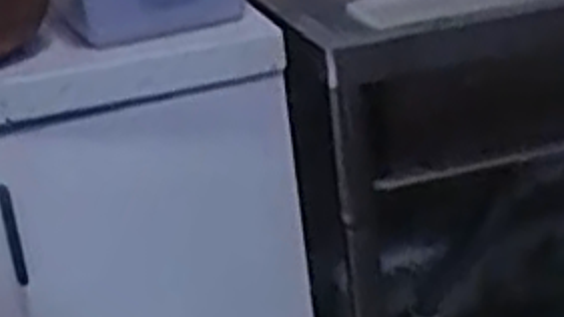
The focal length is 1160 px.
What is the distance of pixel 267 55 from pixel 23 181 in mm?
297

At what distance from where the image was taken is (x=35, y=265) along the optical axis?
4.179ft

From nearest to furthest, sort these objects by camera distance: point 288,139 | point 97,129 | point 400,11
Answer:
point 97,129
point 288,139
point 400,11

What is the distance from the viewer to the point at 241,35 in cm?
123.0

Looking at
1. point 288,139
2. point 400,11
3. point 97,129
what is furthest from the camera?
point 400,11

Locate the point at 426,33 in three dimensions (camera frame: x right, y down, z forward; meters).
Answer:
(0.171, -0.148, 1.380)

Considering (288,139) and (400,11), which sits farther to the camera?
(400,11)

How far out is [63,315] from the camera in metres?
1.294

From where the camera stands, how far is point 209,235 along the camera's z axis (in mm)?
1291

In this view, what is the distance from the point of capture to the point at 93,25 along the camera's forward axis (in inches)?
48.87

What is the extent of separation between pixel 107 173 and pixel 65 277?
0.442 feet

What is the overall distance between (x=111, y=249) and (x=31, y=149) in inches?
5.51

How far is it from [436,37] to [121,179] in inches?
16.16

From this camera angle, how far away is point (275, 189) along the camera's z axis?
1336 mm

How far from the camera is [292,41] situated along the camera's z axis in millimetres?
1298

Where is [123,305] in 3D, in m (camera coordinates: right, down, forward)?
(-0.178, 0.165, 1.291)

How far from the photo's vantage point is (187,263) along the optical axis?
1.288 meters

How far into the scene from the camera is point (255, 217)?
1.321 m

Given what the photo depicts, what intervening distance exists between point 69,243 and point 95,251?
3.0cm

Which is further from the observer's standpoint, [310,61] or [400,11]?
[400,11]

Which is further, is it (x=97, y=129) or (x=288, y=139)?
(x=288, y=139)

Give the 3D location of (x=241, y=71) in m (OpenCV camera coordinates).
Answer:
(-0.043, -0.094, 1.252)

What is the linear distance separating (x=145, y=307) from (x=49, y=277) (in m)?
0.112
